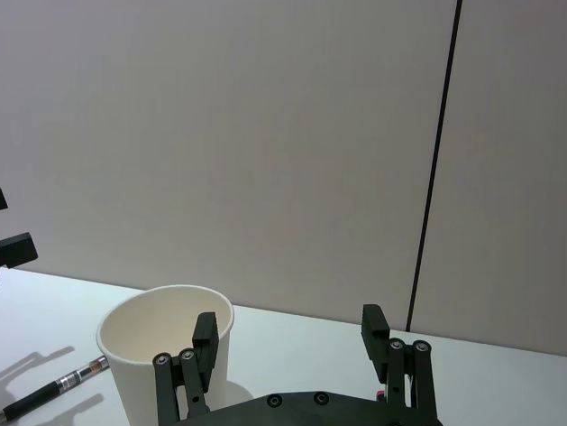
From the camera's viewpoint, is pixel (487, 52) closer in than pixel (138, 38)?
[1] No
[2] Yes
2
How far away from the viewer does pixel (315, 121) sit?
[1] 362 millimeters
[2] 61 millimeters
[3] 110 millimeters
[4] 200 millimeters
1
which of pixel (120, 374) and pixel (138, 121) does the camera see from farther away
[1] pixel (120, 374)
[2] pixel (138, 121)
2
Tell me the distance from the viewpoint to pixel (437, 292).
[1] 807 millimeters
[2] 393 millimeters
2
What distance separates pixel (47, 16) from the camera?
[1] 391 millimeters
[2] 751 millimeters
1
